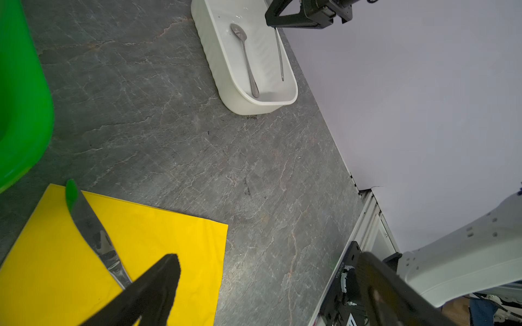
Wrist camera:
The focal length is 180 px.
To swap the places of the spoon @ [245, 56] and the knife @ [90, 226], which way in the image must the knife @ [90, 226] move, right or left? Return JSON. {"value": "right"}
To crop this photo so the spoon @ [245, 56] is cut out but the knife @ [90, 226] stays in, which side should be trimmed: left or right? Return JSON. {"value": "right"}
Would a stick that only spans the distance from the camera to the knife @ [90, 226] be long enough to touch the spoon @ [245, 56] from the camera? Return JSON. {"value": "no"}
